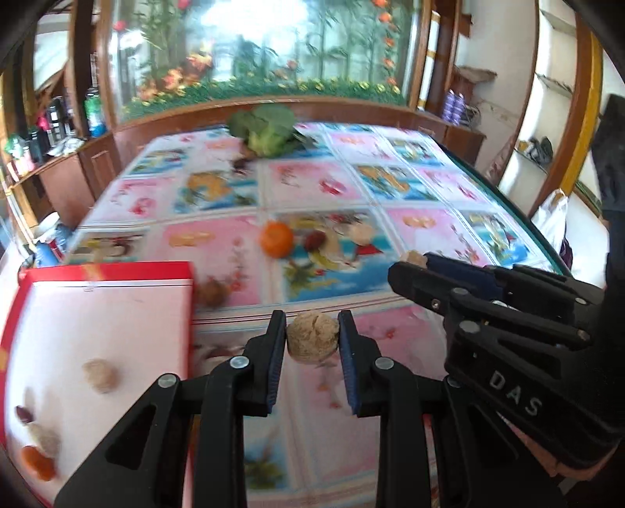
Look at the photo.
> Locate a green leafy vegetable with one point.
x=269, y=131
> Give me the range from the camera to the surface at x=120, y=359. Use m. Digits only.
0.13
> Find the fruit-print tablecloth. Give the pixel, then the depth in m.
x=430, y=188, 0.36 metres
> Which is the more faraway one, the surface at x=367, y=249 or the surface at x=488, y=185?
surface at x=488, y=185
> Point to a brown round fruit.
x=210, y=294
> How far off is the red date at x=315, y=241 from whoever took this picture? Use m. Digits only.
0.24
